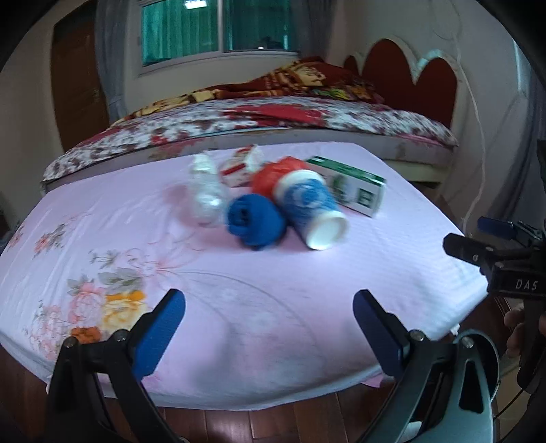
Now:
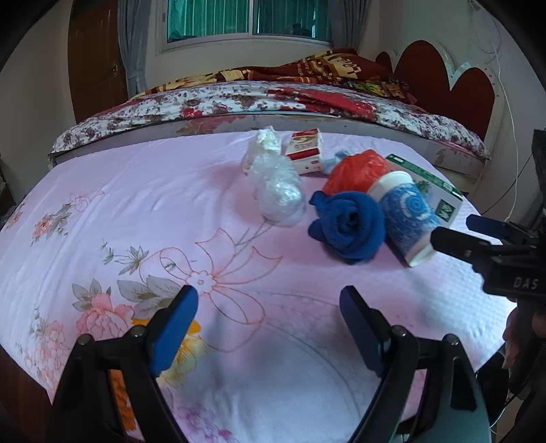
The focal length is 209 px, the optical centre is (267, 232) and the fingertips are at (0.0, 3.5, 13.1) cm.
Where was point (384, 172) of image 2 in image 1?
[287, 173]
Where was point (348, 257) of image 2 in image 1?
[250, 244]
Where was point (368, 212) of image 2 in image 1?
[254, 207]
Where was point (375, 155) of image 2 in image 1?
[290, 160]
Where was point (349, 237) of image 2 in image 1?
[243, 228]
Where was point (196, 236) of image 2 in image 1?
[150, 239]
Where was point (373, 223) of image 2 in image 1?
[261, 215]
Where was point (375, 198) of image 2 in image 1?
[277, 195]
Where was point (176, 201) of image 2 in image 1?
[141, 216]
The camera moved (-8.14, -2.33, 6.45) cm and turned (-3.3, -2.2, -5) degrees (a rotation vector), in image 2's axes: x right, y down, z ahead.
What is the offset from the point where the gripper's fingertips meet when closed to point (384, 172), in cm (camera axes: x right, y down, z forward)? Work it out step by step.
Match in image 1: (287, 173)
Lens distortion: too large to triangulate
Depth by eye ≈ 19.3 cm
Right of the camera ≈ 12.7 cm
Down from the camera ≈ -6.5 cm
Offset = (right, down, depth) − fingertips = (12.7, -6.5, 19.3) − (0.0, 3.5, 13.1) = (12.7, -10.0, 6.2) cm
If I closed now, would that point be between the fingertips? no
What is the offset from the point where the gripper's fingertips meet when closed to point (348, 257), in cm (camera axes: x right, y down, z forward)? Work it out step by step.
Match in image 1: (250, 244)
Lens distortion: small
Corrected for the turn = (250, 244) rotated by (3.3, 2.2, 5) degrees = (258, 231)
Disparity in x = 258 − 348 = -90 px
Pixels from centre = 258 − 267 = -9 px
Depth = (focal length × move right − pixels from centre × move ahead) / disparity = (209 × (-8.14) − (-9) × 6.45) / (-90) = (-1701.26 − (-58.05)) / (-90) = -1643.21 / (-90) = 18.3 cm
Right of the camera ≈ 7.5 cm
Down from the camera ≈ 2.3 cm
Offset = (right, down, depth) − fingertips = (7.5, 2.3, 18.3) − (0.0, 3.5, 13.1) = (7.5, -1.2, 5.2) cm
If I closed now, would that point be between the fingertips? no
